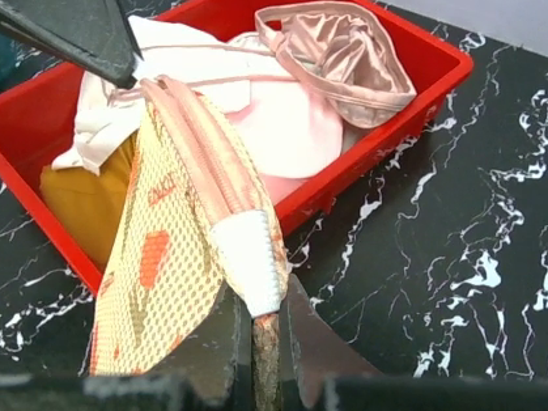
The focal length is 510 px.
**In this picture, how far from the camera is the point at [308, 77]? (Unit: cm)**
48.3cm.

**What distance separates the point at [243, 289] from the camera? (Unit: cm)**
11.6cm.

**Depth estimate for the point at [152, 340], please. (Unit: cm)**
16.2cm.

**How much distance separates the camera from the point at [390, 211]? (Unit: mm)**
516mm.

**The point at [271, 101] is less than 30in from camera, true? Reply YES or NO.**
YES.

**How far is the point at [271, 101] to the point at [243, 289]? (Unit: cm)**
39.1cm.

